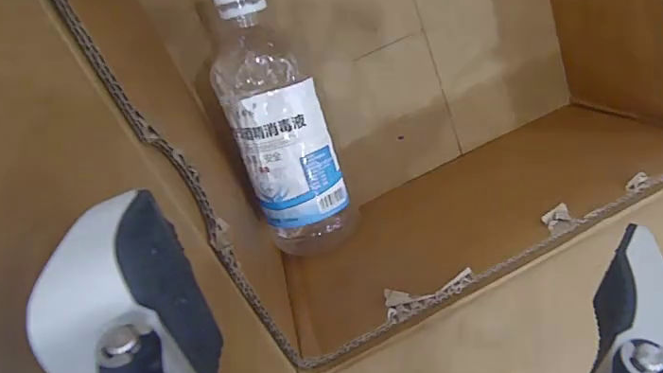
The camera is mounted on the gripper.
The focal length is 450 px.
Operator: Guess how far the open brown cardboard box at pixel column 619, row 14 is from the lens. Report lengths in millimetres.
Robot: It's about 311 millimetres away.
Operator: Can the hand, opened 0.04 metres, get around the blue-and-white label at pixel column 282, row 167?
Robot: no
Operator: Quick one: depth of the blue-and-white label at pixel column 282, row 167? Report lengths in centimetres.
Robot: It's roughly 29.0 centimetres from the lens.
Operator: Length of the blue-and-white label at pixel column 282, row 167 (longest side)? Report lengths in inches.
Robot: Approximately 3.5 inches.
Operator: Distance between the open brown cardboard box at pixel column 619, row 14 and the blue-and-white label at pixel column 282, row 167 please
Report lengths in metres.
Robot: About 0.255 metres, straight-line.
